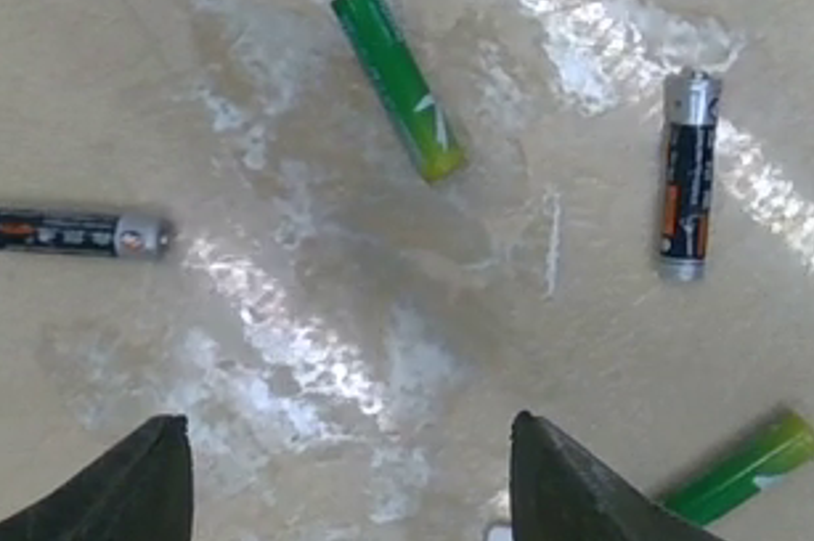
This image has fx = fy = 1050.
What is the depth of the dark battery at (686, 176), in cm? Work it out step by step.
True size ≈ 4.3 cm
Opposite edges: (679, 280), (693, 73)
Apparent size = sqrt((693 - 679)^2 + (280 - 73)^2) = 207 px
Depth = focal length * true size / apparent size = 1050 * 4.3 / 207 = 21.8 cm
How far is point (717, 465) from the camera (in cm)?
24.0
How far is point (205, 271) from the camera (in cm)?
23.8
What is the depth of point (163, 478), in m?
0.12
